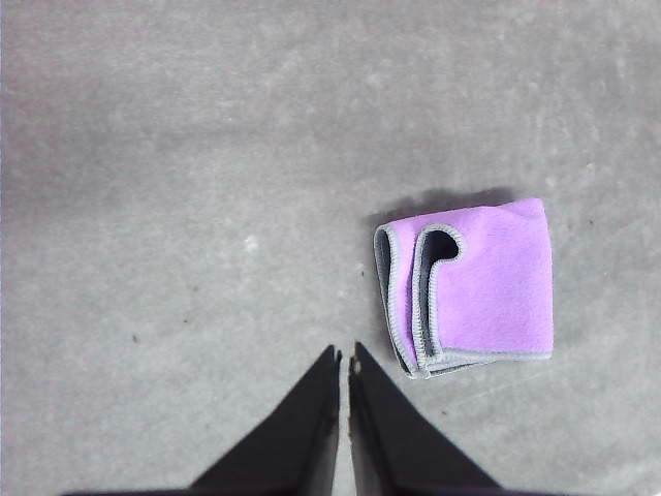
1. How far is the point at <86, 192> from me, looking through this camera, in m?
0.265
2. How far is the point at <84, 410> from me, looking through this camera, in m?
0.261
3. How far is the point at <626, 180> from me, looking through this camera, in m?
0.423
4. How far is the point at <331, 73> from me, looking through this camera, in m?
0.322
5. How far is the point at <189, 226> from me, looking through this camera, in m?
0.285
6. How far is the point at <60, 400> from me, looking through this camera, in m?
0.257
